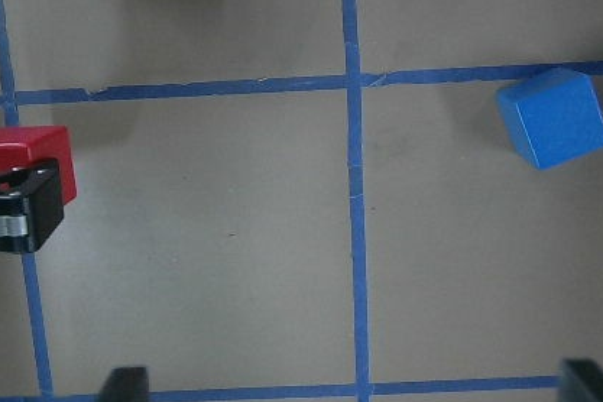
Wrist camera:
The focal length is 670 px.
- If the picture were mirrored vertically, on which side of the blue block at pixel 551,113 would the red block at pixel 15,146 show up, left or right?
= left
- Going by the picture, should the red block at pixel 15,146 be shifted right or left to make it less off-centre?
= right
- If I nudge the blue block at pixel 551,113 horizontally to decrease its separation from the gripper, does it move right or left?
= left
